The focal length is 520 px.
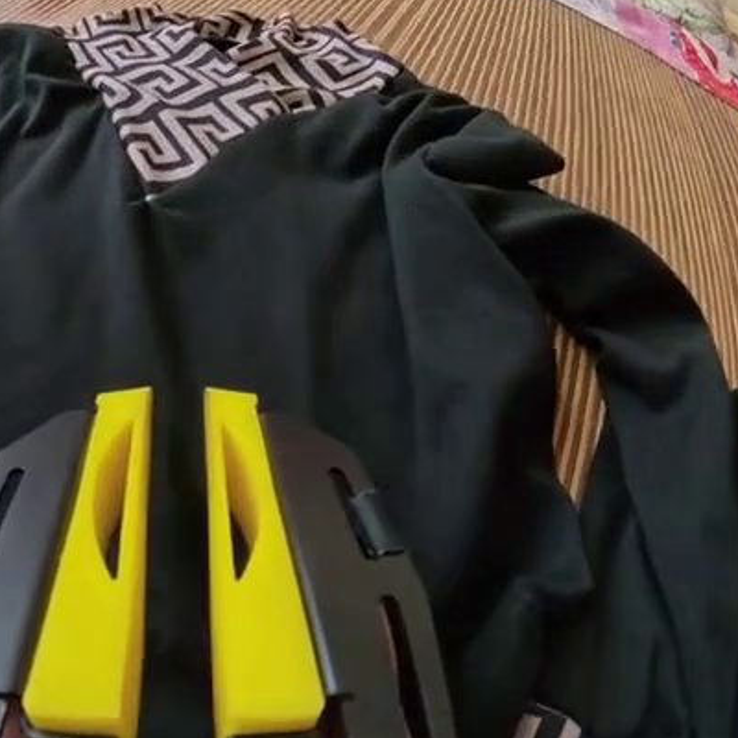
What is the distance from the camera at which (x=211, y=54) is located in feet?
0.91

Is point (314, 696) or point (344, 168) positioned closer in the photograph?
point (314, 696)

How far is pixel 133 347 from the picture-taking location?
0.594 ft

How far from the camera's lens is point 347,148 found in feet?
0.86

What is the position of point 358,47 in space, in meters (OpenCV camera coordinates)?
(0.008, -0.214, 0.323)

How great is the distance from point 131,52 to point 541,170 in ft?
0.81

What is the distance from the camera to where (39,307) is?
180 millimetres

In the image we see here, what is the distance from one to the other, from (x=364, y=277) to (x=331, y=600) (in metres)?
0.17

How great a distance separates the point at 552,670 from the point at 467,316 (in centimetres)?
13.6

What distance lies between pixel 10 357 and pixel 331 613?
169mm

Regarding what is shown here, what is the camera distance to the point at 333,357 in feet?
0.67

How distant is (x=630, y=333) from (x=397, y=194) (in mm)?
125

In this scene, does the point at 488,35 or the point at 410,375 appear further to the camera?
the point at 488,35

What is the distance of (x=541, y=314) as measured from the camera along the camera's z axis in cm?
22.4

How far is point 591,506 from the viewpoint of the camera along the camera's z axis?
0.685ft

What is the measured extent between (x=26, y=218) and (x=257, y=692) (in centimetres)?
23.2

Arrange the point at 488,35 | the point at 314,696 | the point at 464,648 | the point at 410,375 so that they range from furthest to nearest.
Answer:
1. the point at 488,35
2. the point at 410,375
3. the point at 464,648
4. the point at 314,696

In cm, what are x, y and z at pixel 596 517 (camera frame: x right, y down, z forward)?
(9.6, 5.6, 20.6)

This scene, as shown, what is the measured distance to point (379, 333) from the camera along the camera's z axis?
21.6cm

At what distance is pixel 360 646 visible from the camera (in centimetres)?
6.8

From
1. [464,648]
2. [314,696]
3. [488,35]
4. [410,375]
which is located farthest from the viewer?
[488,35]

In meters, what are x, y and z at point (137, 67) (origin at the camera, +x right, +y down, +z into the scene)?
(-0.123, -0.185, 0.262)

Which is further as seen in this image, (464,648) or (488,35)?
(488,35)
